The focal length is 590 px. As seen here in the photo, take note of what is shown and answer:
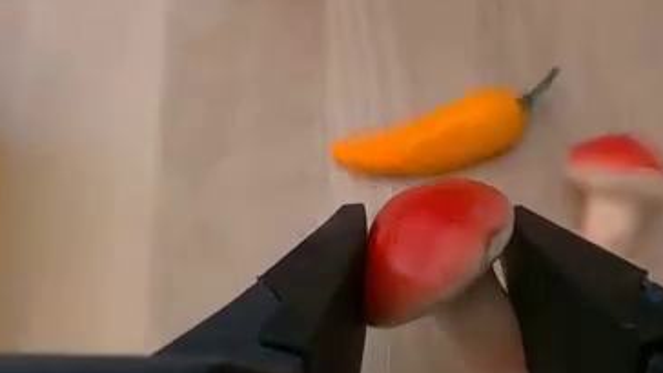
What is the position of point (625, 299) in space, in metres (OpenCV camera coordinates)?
(0.035, 0.013, 0.068)

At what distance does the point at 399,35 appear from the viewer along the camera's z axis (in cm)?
17.1

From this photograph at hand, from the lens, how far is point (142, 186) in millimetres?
168

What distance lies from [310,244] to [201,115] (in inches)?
3.76

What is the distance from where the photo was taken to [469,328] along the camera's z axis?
100mm

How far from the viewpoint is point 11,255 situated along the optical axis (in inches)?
6.60

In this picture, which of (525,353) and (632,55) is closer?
(525,353)

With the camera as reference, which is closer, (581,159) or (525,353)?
(525,353)

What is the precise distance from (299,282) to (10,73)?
0.149 m

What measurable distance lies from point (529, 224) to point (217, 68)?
4.40 inches

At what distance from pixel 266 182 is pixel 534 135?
0.075 m

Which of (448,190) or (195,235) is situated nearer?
(448,190)

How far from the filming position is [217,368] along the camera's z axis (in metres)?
0.036

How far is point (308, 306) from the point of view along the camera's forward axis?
69 millimetres

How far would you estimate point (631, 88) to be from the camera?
0.521ft

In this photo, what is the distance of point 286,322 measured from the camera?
0.065 m

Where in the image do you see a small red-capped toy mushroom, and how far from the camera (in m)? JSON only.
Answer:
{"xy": [436, 250], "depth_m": 0.091}

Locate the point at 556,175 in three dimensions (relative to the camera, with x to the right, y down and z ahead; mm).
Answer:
(61, -3, 155)
